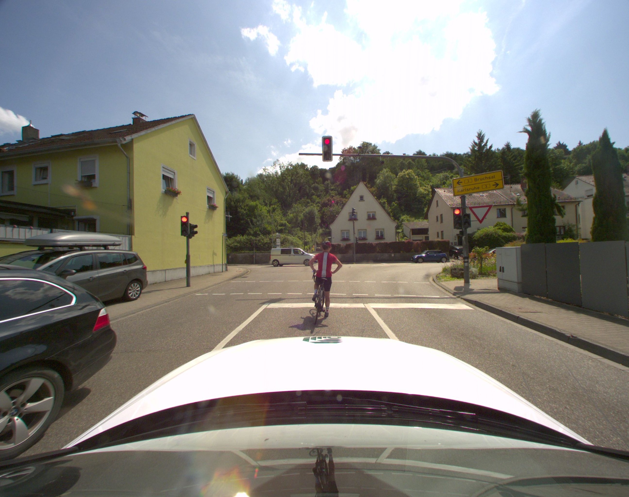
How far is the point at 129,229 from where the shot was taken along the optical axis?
1012 cm

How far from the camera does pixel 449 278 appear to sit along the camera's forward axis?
11027 millimetres

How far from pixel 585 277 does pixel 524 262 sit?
68.2 inches

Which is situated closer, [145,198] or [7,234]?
[7,234]

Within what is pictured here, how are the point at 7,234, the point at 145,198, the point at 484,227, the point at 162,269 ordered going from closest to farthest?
the point at 7,234 → the point at 145,198 → the point at 162,269 → the point at 484,227

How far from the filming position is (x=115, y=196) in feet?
33.8

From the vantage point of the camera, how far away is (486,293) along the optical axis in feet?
23.6

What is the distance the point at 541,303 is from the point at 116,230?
15.1m

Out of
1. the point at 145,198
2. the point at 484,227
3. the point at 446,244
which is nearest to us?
the point at 145,198

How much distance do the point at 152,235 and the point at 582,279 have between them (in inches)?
586

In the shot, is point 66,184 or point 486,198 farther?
point 486,198

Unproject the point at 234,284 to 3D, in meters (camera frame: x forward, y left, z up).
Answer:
(11.06, 3.98, -1.73)

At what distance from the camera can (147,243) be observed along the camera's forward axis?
35.3ft

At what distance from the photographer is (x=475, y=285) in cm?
900

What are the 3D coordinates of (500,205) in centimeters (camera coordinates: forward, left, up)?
(3351, -2579, 585)

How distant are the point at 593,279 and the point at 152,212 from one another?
15.1 metres

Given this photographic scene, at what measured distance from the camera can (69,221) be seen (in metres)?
10.8

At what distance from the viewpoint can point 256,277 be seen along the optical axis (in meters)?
13.6

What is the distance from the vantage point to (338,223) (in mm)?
35899

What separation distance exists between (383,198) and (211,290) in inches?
2746

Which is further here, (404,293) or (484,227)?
(484,227)

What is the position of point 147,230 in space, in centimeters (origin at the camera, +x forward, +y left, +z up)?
(1078, 785, 76)

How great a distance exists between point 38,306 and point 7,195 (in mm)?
16032
